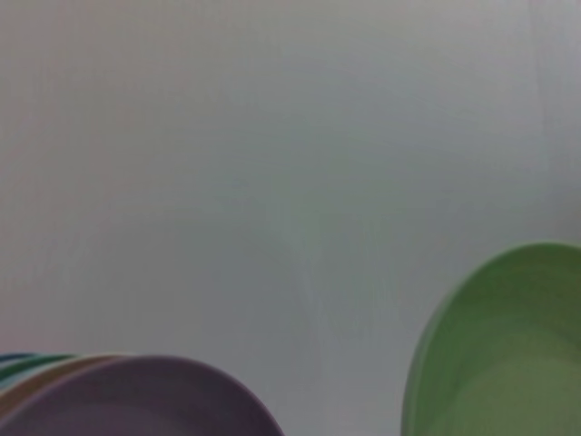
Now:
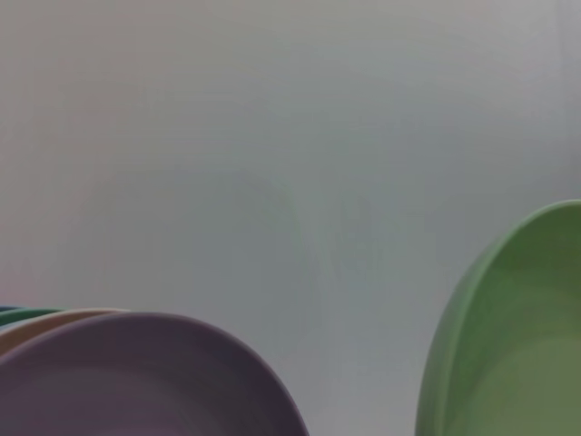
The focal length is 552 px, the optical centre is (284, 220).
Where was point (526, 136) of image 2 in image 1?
[505, 181]
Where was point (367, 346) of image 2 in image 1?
[359, 384]
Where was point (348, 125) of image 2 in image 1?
[335, 177]
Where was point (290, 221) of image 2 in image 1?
[283, 266]
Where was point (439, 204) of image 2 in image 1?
[424, 247]
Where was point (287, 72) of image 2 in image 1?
[278, 131]
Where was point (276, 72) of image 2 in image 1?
[268, 131]
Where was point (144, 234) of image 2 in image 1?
[149, 283]
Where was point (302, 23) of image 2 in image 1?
[291, 87]
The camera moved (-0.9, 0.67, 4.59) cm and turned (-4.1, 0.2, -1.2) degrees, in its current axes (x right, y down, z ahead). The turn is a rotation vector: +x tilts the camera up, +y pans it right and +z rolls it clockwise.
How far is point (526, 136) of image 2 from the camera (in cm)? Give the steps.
Match in image 1: (505, 181)
Lens distortion: small
Corrected for the turn = (505, 181) rotated by (4.1, -0.2, 1.2) degrees = (506, 146)
Shift in x = 506 - 526 = -20 px
Pixels from centre = 506 - 284 = 222 px
Depth = (focal length * move right - pixels from centre * move ahead) / shift = (552 * (-0.9) - 222 * 4.59) / (-20) = (-496.8 - 1018.98) / (-20) = -1515.78 / (-20) = 75.8 cm
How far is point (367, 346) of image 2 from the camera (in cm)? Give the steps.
Match in image 1: (359, 384)
Lens distortion: small
Corrected for the turn = (359, 384) rotated by (4.1, -0.2, 1.2) degrees = (353, 343)
Shift in x = 353 - 367 = -14 px
Pixels from centre = 353 - 284 = 69 px
Depth = (focal length * move right - pixels from centre * move ahead) / shift = (552 * (-0.9) - 69 * 4.59) / (-14) = (-496.8 - 316.71) / (-14) = -813.51 / (-14) = 58.1 cm
